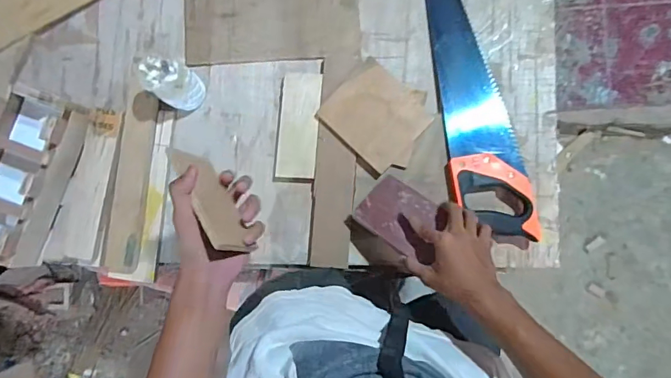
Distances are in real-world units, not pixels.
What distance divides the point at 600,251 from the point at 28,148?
1455 millimetres

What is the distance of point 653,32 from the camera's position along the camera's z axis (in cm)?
121.3

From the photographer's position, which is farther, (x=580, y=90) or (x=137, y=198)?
(x=580, y=90)

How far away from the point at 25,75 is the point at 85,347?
1010 millimetres

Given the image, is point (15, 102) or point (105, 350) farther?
point (105, 350)

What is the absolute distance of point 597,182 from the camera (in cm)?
131.4

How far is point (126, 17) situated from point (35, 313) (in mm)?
1155

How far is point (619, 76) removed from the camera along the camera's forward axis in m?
1.22

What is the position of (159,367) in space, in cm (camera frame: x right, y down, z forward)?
(-16.7, 17.0, 41.0)

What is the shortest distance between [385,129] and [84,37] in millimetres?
553

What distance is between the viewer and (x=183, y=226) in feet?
1.44

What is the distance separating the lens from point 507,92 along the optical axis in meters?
0.69

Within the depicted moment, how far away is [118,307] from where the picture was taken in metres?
1.40

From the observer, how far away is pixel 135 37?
741 mm

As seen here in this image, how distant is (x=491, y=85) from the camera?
676mm

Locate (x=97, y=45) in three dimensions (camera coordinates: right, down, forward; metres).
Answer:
(-0.414, -0.250, 0.750)

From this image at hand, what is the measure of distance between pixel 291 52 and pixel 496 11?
342 mm

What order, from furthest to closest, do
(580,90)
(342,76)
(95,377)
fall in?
(95,377)
(580,90)
(342,76)

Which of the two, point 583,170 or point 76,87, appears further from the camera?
point 583,170

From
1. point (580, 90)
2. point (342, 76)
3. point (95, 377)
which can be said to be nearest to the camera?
point (342, 76)

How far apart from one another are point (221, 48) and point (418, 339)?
0.56m

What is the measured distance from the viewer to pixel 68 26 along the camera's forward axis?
75.6 centimetres

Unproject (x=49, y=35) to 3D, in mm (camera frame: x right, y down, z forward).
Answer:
(-502, -270, 757)
